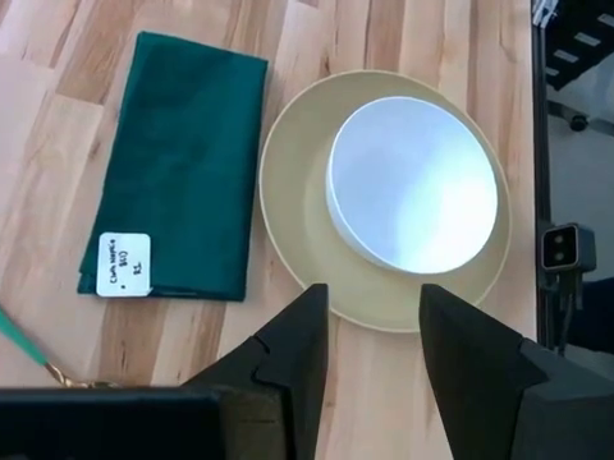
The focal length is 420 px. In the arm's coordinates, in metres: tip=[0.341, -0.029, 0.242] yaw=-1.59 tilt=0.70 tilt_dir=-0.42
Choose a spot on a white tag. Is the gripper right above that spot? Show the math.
White tag: pixel (124, 266)
Where the gripper would land: (262, 340)
Offset right in the image ≈ -0.108 m
Offset up in the image ≈ 0.053 m
Image right, in the arm's axes = (cos(yaw), sin(yaw)) = (cos(-1.59), sin(-1.59)) = (-0.019, -1.000)
Image up, in the arm's axes = (-sin(yaw), cos(yaw)) = (1.000, -0.019)
Move = offset right × image right + offset up × image up = -0.108 × (-0.019, -1.000) + 0.053 × (1.000, -0.019) = (0.055, 0.107) m
Goal = tip + move = (0.341, -0.029) + (0.055, 0.107) = (0.396, 0.078) m
Length of the move = √(0.055² + 0.107²) = 0.120 m
Lined up (within 0.02 m)? 0.120 ≥ 0.02, so no
